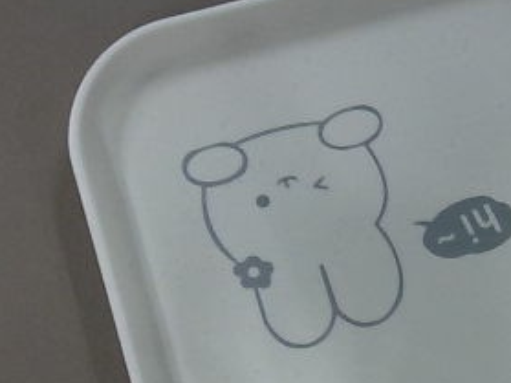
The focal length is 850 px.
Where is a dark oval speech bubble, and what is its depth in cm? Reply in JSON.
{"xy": [477, 224], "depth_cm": 24.5}
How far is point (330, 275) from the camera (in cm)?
23.9
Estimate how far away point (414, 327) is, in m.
0.237
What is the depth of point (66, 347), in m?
0.232
